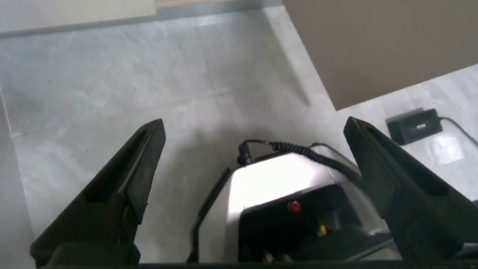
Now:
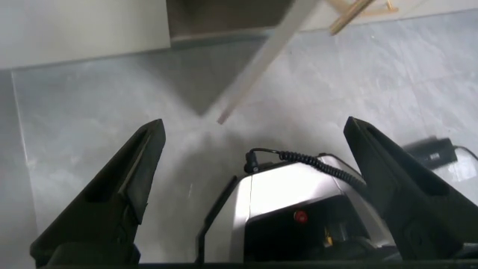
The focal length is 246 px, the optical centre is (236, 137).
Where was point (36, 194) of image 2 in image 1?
[22, 166]
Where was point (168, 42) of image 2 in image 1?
[153, 9]
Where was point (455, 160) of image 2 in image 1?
[441, 130]
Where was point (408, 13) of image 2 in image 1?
out of view
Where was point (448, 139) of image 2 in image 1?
[434, 110]
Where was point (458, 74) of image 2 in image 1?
hidden
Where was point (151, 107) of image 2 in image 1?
[140, 81]
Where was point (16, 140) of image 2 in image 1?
out of view
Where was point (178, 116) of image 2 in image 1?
[167, 87]
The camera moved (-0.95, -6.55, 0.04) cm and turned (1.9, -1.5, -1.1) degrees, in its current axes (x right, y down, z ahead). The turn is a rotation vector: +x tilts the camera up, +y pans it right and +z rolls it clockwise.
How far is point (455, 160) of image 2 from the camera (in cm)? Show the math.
In image 1: (441, 130)
Lens distortion: too large to triangulate
Depth by eye ~ 89.9 cm
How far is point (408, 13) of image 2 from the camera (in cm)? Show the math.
In image 1: out of view, so can't triangulate
Depth by eye ~ 87.2 cm
